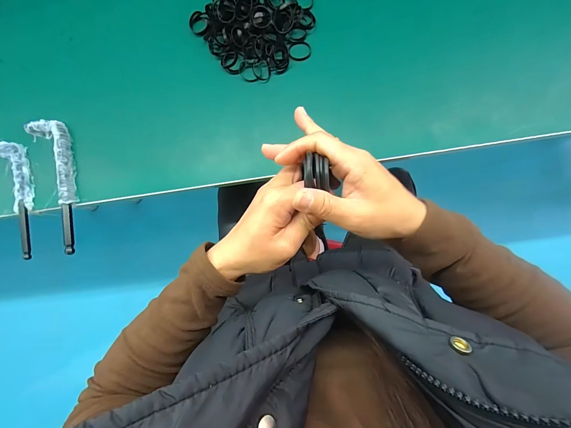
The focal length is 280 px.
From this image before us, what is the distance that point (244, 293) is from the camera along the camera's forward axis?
15.94 inches

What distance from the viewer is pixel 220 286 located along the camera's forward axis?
9.82 inches

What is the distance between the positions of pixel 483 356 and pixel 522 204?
1.466 meters

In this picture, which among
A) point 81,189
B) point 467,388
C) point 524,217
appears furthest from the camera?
point 524,217

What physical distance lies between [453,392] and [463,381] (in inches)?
0.42

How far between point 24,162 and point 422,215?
488 millimetres

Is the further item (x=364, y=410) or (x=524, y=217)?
(x=524, y=217)

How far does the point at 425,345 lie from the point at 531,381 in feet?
0.159

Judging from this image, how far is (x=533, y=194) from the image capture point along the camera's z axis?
118.7 centimetres

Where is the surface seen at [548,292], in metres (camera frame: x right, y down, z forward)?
(0.233, 0.070, 0.248)

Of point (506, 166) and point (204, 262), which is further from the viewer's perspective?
point (506, 166)

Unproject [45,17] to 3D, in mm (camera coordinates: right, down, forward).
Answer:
(-337, -276, 393)

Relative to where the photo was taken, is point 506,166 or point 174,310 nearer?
point 174,310

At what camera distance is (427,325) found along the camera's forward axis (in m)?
0.175

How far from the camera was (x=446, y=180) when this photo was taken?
134.5 centimetres

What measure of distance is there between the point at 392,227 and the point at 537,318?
158 mm

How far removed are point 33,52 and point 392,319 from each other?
0.553 metres

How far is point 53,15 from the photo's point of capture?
0.392m

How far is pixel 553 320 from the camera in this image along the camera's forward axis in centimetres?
24.2

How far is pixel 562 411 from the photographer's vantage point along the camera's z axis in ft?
0.422

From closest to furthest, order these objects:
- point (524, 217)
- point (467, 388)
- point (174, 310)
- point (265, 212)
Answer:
point (467, 388) → point (265, 212) → point (174, 310) → point (524, 217)

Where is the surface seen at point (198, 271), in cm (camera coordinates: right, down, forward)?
(-7.7, 5.1, 24.8)

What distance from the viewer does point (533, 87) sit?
34.6 centimetres
